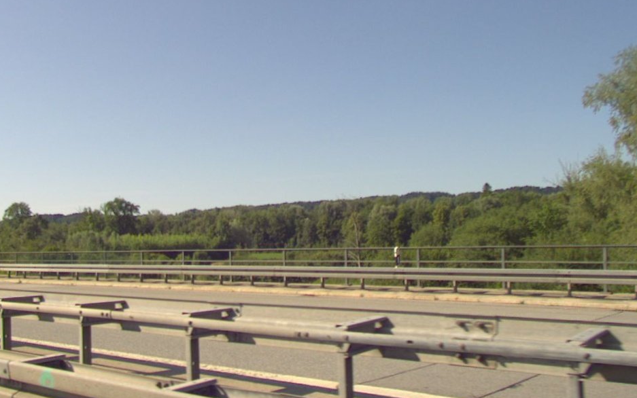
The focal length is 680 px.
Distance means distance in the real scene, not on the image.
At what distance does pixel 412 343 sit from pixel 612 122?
36.2m

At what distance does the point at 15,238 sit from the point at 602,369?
2004 inches

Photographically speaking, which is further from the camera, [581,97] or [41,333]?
[581,97]

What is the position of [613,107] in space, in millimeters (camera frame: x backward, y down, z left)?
(-38074, -4423, -14831)

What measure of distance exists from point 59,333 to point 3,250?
43683mm

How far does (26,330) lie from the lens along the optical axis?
9.73 metres

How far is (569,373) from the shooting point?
3.54m

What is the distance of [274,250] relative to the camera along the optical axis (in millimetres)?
21832

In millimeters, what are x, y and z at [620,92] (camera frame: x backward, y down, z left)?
(-38320, -5191, -15221)

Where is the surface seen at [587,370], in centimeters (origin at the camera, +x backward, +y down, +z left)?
(-387, 91, -142)

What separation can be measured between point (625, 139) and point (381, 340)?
3999 cm

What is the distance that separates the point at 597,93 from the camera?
38745 mm

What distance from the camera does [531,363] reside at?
4024 millimetres

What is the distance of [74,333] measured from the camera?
954 centimetres

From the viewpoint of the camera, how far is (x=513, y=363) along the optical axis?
4040 mm

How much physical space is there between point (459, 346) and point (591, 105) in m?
37.1

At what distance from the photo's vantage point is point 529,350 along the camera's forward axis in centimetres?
360

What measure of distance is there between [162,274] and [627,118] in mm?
22829

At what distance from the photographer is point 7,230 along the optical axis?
48.9 m
